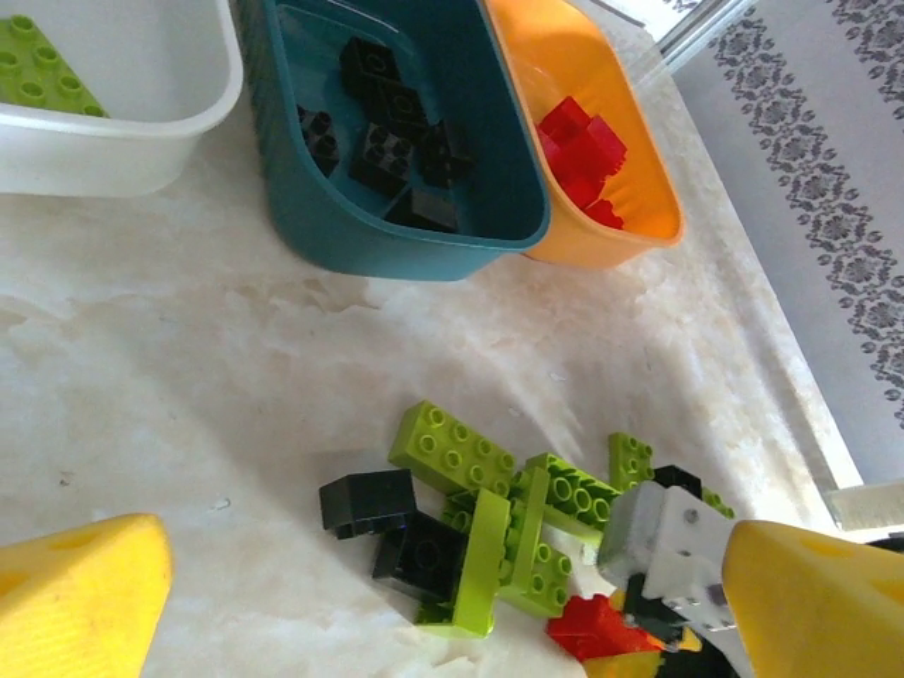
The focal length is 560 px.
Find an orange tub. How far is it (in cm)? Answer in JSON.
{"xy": [560, 57], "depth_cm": 51.1}
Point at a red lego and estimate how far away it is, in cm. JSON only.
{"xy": [591, 632], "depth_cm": 27.4}
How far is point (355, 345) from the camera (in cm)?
29.7
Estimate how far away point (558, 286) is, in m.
0.422
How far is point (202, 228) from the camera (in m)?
0.273
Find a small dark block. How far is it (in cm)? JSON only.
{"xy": [421, 554], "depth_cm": 25.0}
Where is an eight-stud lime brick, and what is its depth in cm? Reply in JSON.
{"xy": [444, 452], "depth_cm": 27.8}
